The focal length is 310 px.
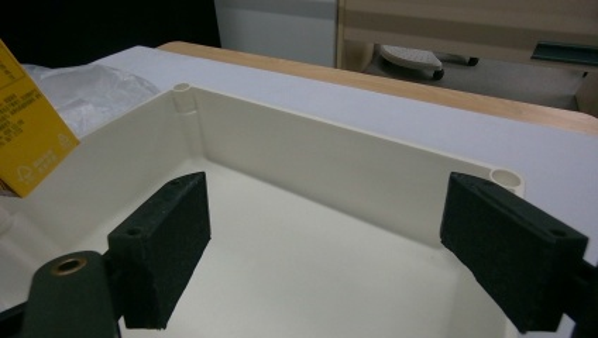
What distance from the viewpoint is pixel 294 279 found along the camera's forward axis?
8.67 inches

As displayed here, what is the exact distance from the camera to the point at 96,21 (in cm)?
107.7

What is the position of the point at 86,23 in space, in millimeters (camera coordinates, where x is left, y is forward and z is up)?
(734, 1054, 511)

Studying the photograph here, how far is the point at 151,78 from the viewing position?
19.72 inches

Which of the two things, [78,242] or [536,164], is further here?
[536,164]

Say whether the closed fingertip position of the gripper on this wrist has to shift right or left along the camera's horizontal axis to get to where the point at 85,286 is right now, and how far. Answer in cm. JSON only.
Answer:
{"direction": "left", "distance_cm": 4.7}

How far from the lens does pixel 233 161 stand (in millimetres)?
310

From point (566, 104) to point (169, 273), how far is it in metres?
1.939

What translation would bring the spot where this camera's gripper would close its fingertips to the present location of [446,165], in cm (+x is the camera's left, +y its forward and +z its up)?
(-9.0, 9.0, 1.1)

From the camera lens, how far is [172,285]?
7.4 cm

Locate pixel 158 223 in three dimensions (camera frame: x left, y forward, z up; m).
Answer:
(0.031, 0.068, -0.012)

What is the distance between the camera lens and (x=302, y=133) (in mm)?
251

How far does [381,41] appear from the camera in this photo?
1.377m

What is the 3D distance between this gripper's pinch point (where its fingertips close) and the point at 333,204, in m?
0.159

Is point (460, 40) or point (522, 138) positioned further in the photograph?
point (460, 40)

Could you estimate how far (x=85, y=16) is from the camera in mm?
1042

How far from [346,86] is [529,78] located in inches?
70.24

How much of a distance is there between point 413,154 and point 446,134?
0.550ft

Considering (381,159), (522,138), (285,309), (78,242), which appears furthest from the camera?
(522,138)

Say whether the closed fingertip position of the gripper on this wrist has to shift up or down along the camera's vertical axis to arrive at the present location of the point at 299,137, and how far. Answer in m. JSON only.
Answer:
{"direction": "up", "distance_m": 0.035}

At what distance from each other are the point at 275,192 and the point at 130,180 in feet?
0.430

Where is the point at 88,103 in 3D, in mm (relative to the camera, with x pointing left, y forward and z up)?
(291, 421, 92)

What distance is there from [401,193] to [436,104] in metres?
0.222

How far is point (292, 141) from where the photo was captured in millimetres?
260

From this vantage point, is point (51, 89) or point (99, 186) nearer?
point (99, 186)

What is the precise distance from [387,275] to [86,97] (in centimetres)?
45.9

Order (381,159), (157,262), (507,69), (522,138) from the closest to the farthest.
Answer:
(157,262)
(381,159)
(522,138)
(507,69)
